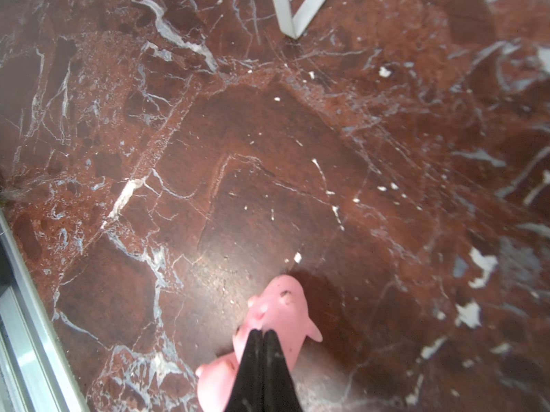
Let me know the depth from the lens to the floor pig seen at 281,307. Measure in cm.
10.5 cm
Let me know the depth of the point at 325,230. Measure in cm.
13.7 cm
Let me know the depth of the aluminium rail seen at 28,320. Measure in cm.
18.1 cm
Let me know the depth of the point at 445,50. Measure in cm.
13.7 cm
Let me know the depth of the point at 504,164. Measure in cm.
12.2 cm
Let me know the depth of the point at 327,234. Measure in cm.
13.6 cm
